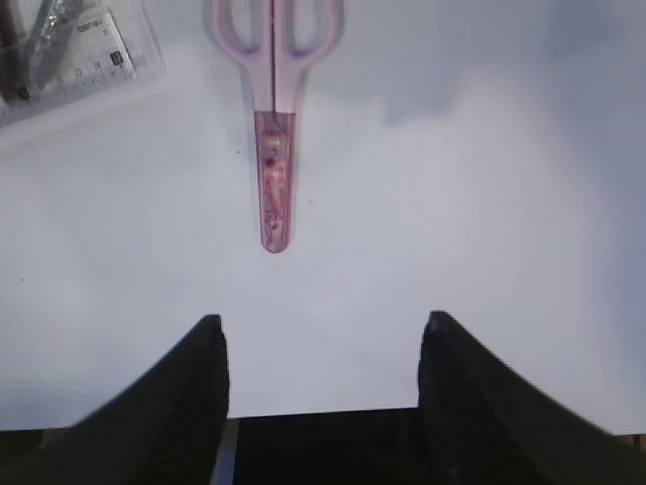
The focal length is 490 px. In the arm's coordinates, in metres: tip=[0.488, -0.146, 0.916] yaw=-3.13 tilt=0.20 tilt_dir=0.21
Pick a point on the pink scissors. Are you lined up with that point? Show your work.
Pink scissors: at (272, 122)
Where the gripper would land: (367, 164)
Gap right in the picture ≈ -0.043 m
Gap up in the picture ≈ 0.018 m
Picture right, in the arm's axes = (cos(yaw), sin(yaw)) = (cos(-3.13), sin(-3.13)) = (-1.000, -0.012)
Picture up, in the arm's axes = (-sin(yaw), cos(yaw)) = (0.012, -1.000)
Move = gap right × picture right + gap up × picture up = -0.043 × (-1.000, -0.012) + 0.018 × (0.012, -1.000) = (0.043, -0.017) m
Goal = tip + move = (0.488, -0.146) + (0.043, -0.017) = (0.531, -0.163) m
Length of the move = √(0.043² + (-0.017)²) = 0.046 m
Lined up (within 0.02 m)? 0.046 ≥ 0.02, so no
